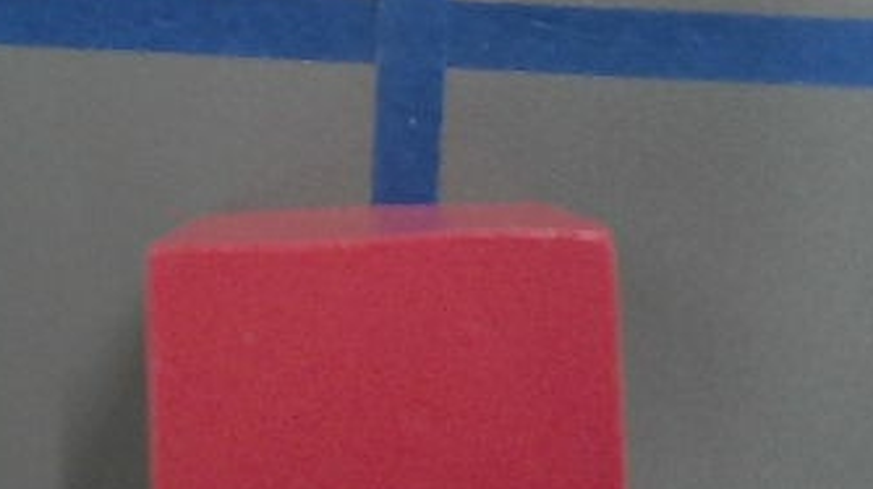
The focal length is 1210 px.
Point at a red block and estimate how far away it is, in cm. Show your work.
Location: (390, 456)
Endpoints: (153, 471), (621, 452)
Size in pixels = √((621 - 153)² + (471 - 452)²) = 468 px
Physical size ≈ 5.0 cm
Depth = focal length × physical size / size in pixels = 1210 × 5.0 / 468 = 12.9 cm
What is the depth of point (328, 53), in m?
0.178
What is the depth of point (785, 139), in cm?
17.6
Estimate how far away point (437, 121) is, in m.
0.177
